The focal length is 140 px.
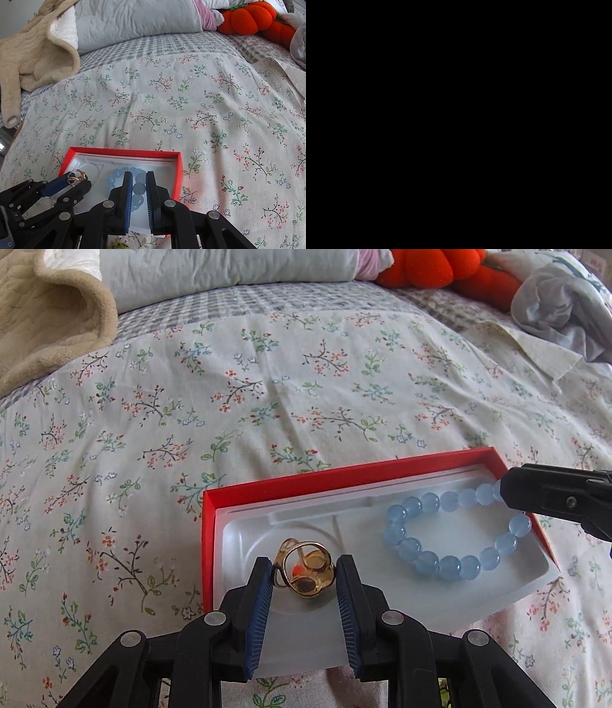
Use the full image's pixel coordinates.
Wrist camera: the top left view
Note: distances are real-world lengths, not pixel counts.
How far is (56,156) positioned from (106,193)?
0.654ft

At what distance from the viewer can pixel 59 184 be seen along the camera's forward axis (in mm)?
156

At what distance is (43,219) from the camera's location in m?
0.074

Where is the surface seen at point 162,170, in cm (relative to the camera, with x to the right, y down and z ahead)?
(1.2, 5.3, 16.0)

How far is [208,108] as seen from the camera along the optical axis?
10.80 inches

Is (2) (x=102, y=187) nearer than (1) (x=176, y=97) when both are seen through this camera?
Yes

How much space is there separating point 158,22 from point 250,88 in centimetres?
43.8

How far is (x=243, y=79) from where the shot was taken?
0.287 meters

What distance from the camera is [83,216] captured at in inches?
2.39

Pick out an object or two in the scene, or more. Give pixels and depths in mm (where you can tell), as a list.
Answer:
- ring [77,174]
- beige blanket [34,52]: 606 mm
- box [180,168]: 156 mm
- grey pillow [135,14]

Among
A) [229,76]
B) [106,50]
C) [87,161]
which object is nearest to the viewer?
[87,161]

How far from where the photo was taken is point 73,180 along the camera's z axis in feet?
0.540

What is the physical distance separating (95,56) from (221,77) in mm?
500

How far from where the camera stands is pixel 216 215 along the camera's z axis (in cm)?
6.1

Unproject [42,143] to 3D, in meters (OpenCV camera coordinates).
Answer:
(-0.313, 0.045, 0.316)

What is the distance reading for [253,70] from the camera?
292mm

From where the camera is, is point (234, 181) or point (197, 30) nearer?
point (234, 181)

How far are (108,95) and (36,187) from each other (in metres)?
0.291
